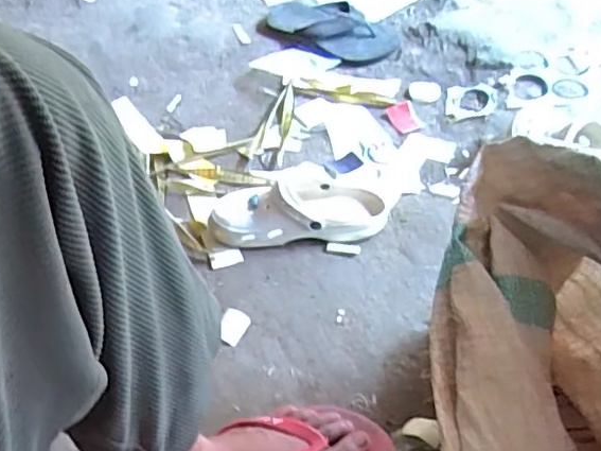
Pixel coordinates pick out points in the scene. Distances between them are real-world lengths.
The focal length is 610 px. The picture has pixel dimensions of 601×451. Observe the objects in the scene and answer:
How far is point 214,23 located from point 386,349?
2.486 ft

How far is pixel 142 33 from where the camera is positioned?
1208 mm

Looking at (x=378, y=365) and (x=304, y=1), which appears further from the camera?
(x=304, y=1)

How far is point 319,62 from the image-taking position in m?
1.11

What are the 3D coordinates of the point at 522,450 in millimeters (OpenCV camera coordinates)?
(152, 155, 427)

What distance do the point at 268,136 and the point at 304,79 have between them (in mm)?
138

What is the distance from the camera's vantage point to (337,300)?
777mm

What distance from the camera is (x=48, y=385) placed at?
1.020 ft

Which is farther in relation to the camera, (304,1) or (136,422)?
(304,1)

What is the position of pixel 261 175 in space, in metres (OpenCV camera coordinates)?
(-0.061, -0.078, 0.956)

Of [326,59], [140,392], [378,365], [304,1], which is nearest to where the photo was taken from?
[140,392]

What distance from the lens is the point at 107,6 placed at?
4.276ft

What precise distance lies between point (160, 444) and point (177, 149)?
59.8 cm

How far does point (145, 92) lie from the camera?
1.13 metres

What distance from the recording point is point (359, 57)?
1.11 m

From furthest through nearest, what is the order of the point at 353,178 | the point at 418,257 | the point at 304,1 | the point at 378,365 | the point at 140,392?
the point at 304,1, the point at 353,178, the point at 418,257, the point at 378,365, the point at 140,392

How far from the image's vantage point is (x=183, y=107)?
3.578ft

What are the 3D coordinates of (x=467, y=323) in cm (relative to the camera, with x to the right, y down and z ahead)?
(12.5, 7.3, 46.1)

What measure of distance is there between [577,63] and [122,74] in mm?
803

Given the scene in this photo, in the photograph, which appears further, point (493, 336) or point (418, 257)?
point (418, 257)

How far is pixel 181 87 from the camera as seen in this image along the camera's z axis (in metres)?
1.08

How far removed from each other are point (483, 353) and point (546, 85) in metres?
0.68

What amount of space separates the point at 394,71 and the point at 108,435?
86.0 cm
